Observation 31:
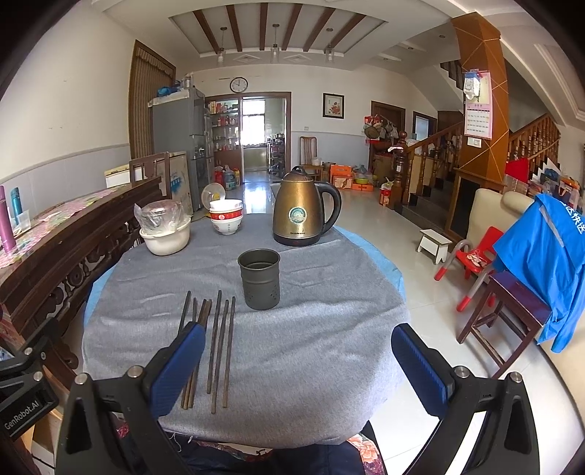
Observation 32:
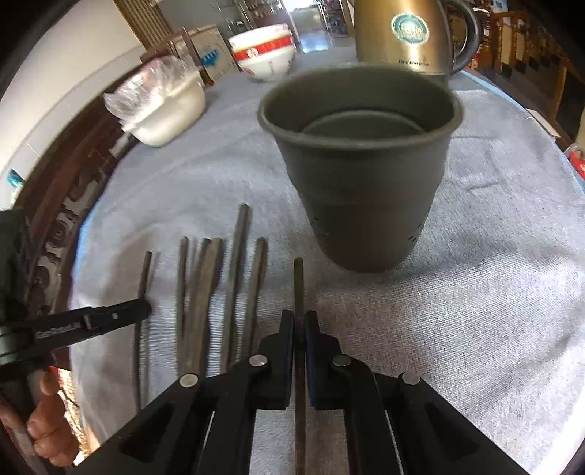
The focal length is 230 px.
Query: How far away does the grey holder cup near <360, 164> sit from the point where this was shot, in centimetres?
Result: About 5.8 cm
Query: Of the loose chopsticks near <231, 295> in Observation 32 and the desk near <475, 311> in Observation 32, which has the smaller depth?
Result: The desk
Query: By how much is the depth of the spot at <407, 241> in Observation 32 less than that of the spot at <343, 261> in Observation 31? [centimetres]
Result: 50.9 cm
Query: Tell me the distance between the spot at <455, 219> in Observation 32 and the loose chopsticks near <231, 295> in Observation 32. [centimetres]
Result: About 17.5 cm
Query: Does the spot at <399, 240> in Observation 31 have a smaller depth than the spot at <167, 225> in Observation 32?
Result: No
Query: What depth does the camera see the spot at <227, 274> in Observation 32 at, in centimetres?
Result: About 16.4 cm
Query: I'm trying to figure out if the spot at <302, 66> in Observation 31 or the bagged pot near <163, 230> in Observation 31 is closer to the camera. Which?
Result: The bagged pot near <163, 230> in Observation 31
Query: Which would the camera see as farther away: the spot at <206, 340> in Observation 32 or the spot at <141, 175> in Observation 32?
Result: The spot at <141, 175> in Observation 32
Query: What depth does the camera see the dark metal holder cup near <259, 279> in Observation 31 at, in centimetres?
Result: About 40.5 cm
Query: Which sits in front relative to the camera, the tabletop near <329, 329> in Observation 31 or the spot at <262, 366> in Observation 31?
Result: The spot at <262, 366> in Observation 31
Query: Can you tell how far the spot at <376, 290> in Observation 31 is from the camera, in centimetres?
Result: About 49.0 cm
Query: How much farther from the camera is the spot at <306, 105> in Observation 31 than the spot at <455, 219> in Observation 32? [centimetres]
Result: 382.6 cm
